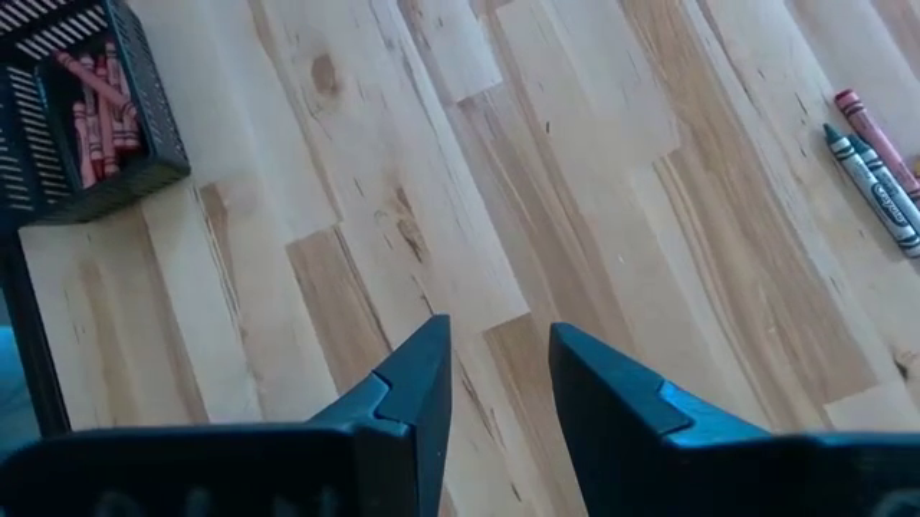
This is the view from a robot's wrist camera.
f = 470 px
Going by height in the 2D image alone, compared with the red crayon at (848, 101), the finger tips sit lower.
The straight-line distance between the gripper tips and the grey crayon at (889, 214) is 28.0 centimeters.
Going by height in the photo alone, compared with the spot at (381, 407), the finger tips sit higher.
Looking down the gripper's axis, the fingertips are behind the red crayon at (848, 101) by 19.3 centimeters.
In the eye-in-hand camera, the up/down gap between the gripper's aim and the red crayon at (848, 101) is 4.7 centimeters up.
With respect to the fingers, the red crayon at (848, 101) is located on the right.
